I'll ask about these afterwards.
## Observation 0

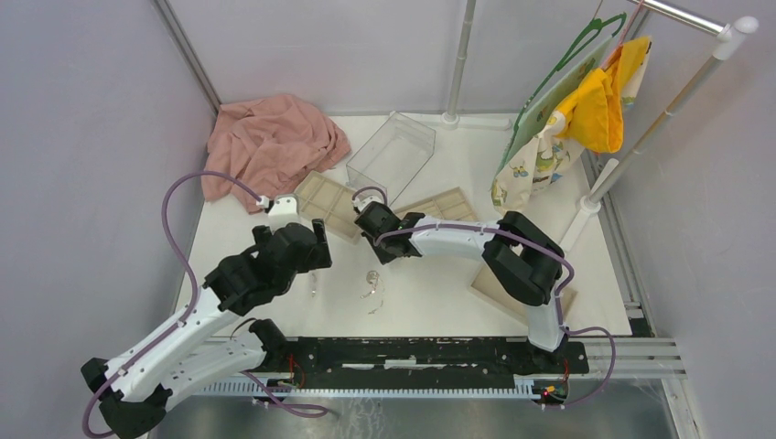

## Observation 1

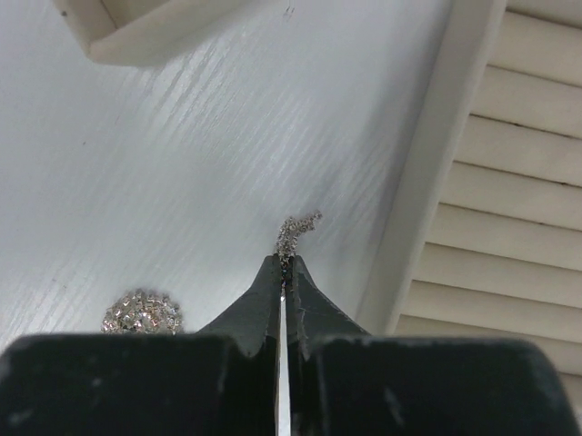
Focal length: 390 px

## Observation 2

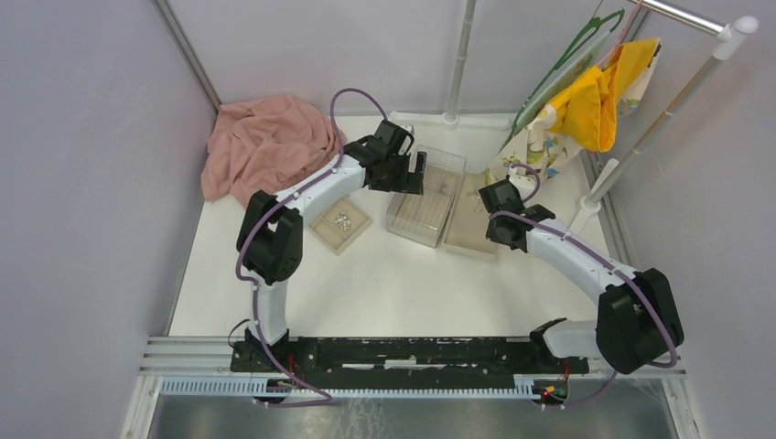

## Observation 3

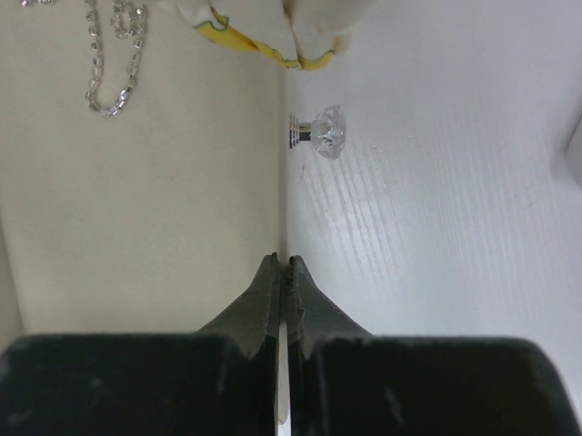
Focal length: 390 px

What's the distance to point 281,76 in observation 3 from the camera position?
Around 0.156 m.
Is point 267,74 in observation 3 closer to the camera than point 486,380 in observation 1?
No.
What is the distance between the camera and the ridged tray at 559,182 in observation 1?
Around 0.134 m.
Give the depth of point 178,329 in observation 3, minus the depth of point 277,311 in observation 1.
0.089 m.
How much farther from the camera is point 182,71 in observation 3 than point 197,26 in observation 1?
0.033 m.
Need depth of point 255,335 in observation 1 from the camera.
Around 0.076 m.
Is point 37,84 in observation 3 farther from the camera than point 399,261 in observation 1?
Yes.
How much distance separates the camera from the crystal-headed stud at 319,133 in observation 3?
Around 0.184 m.
